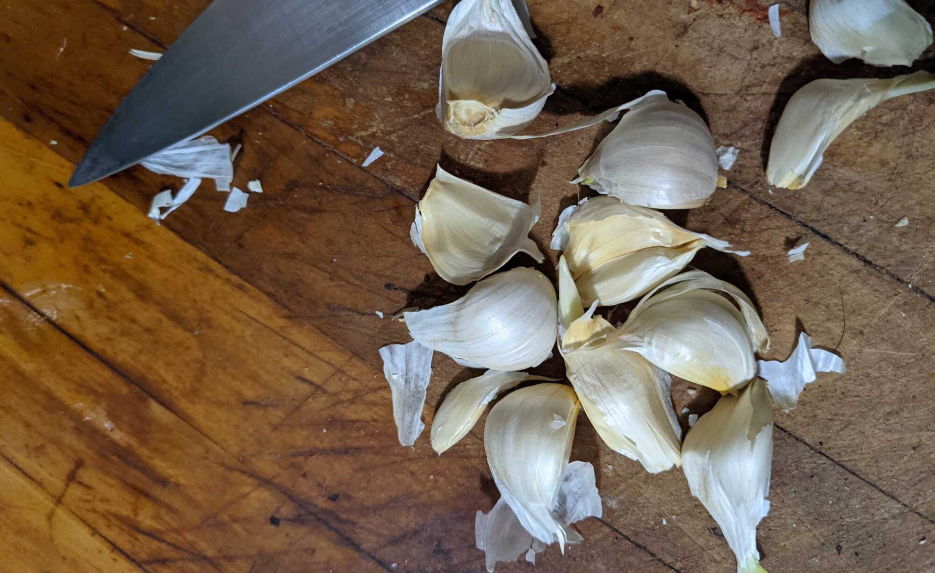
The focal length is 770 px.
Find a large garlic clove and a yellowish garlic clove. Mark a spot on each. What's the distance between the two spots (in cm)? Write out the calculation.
Large garlic clove: at (627, 250), depth ≈ 13.5 cm
Yellowish garlic clove: at (471, 228), depth ≈ 13.6 cm
Difference across the image ≈ 2.8 cm
Depth difference = 13.6 - 13.5 = 0.1 cm
Straight-line distance = √(difference across the image² + depth difference²) = √(2.8² + 0.1²) = 2.8 cm
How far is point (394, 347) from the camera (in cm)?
14.4
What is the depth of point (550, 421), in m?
0.134
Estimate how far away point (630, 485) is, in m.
0.143
